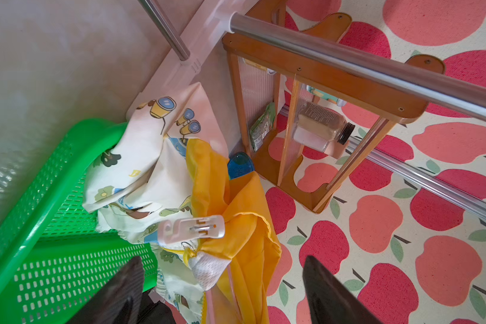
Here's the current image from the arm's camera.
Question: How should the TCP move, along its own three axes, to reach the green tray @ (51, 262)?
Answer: 9.7 inches left, 6.9 inches down, 5.0 inches forward.

